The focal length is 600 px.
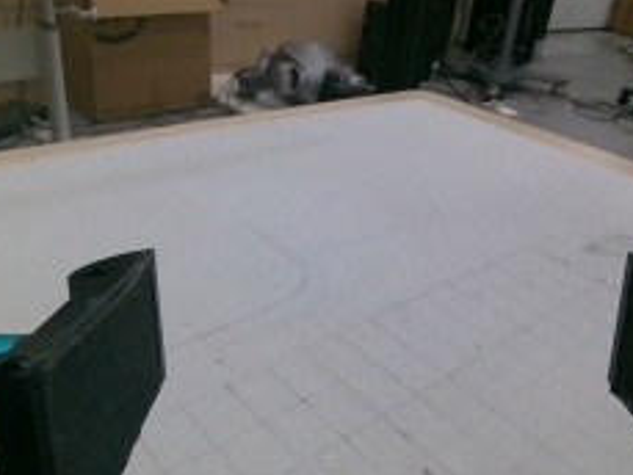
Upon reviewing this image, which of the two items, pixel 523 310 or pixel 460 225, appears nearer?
pixel 523 310

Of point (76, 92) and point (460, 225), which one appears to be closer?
point (460, 225)

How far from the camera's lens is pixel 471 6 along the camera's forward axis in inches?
143.09

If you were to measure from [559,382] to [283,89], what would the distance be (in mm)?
2432

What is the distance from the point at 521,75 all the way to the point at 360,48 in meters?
0.94

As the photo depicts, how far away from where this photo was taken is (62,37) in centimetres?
230.7

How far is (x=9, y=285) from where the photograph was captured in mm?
283

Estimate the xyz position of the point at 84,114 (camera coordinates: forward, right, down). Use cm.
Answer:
(239.7, -91.3, -48.3)

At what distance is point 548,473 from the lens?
0.21m

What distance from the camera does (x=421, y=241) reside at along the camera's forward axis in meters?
0.36

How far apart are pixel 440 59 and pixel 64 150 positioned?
339.2 centimetres

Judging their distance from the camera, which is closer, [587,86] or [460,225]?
[460,225]

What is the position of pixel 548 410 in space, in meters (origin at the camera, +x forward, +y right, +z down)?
(0.239, 0.094, 0.070)

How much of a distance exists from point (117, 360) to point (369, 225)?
296mm

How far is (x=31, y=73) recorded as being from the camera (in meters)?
1.84

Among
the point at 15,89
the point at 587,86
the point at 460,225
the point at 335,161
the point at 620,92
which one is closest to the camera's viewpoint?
the point at 460,225

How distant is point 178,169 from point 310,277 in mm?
157

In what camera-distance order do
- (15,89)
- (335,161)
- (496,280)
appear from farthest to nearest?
(15,89), (335,161), (496,280)

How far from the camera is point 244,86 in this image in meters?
2.71

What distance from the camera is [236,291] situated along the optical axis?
0.966ft

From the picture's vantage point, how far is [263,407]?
8.95 inches

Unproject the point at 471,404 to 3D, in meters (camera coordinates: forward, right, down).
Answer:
(0.238, 0.062, 0.067)

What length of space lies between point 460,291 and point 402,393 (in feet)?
0.29
